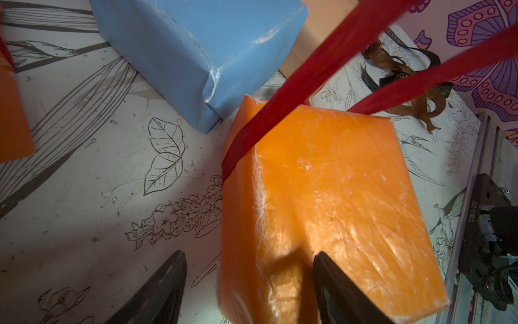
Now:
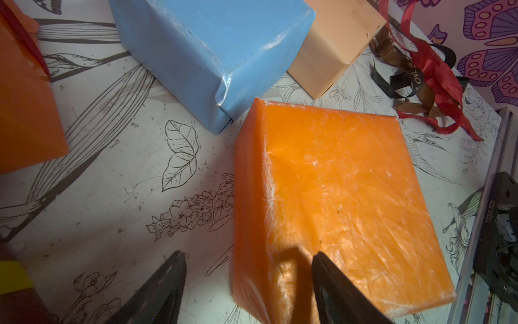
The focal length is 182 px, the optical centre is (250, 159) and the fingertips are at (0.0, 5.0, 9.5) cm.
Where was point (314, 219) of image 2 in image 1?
[307, 228]
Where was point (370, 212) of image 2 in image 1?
[364, 218]
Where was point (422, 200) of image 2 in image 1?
[416, 204]
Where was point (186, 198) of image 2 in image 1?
[171, 202]
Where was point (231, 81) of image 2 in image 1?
[220, 76]
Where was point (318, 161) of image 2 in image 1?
[311, 165]
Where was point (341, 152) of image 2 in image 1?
[336, 155]
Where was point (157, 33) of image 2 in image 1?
[138, 21]
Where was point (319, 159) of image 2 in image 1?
[313, 163]
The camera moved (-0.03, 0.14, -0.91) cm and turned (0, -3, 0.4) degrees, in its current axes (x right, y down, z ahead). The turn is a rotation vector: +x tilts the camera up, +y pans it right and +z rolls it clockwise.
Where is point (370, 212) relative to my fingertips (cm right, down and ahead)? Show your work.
Same point in image 1: (364, 218)
Lens distortion: small
With the camera's turn undone = (364, 218) rotated by (0, 3, -0.4) degrees = (378, 219)
Parallax in x = 378 - 370 = 8 px, too small to triangulate
Estimated depth ≈ 12.0 cm
Right of the camera ≈ 7.9 cm
Down from the camera ≈ 3.3 cm
From the fingertips = (right, down, depth) - fingertips = (7.9, 3.3, 12.0) - (0.0, 5.0, 9.5) = (7.9, -1.7, 2.5) cm
Between the fingers? no
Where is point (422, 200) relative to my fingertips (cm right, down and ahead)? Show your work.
Same point in image 1: (416, 204)
Lens distortion: small
With the camera's turn undone = (416, 204) rotated by (0, 3, -0.4) degrees = (435, 205)
Parallax in x = 435 - 422 = 13 px
Pixels from centre = 435 - 250 = 185 px
Depth = (focal length * move right - pixels from centre * move ahead) / parallax = (182 * (-0.03) - 185 * (-0.91)) / 13 = (-5.46 - (-168.35)) / 13 = 162.89 / 13 = 12.5 cm
Right of the camera = (x - centre x) * depth / focal length = (422 - 250) * 12.5 / 182 = 11.8 cm
Down from the camera = (y - centre y) * depth / focal length = (200 - 159) * 12.5 / 182 = 2.8 cm
From the fingertips = (right, down, depth) - fingertips = (11.8, 2.8, 12.5) - (0.0, 5.0, 9.5) = (11.8, -2.2, 3.0) cm
Between the fingers? no
